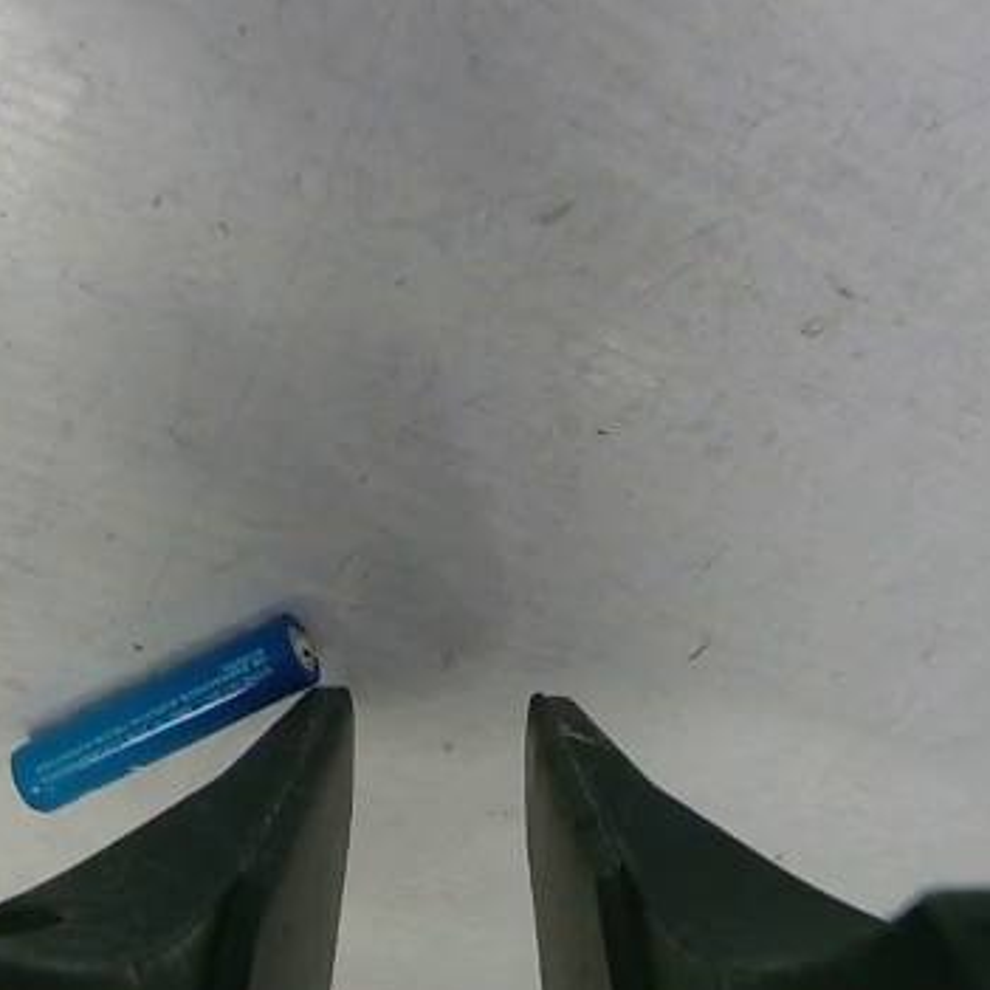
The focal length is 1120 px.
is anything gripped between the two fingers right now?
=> No, the gap between the fingers is empty.
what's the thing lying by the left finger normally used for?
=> Powering small electronic devices
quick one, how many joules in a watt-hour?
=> 3,600 joules
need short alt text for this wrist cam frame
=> Blue battery beside dark gripper fingers
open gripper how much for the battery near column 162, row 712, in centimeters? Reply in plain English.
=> Just about 1.0 centimetres.
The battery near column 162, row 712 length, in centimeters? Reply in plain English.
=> Roughly 4.3 centimetres.
